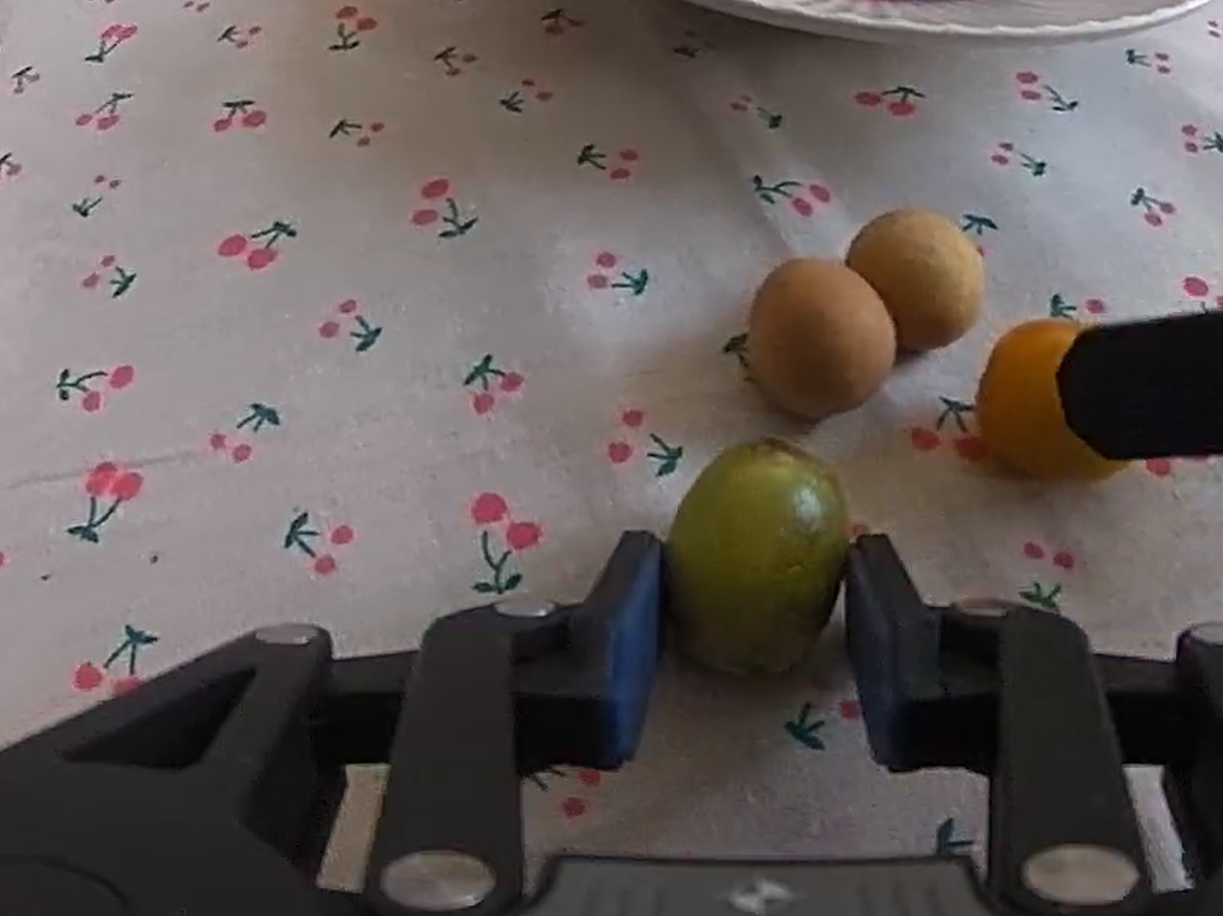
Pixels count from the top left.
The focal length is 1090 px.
Q1. I need the width of the small brown fruit at <816, 326>. Measure in cm. Answer in a sentence.
A1. The small brown fruit at <816, 326> is roughly 2.6 cm across.

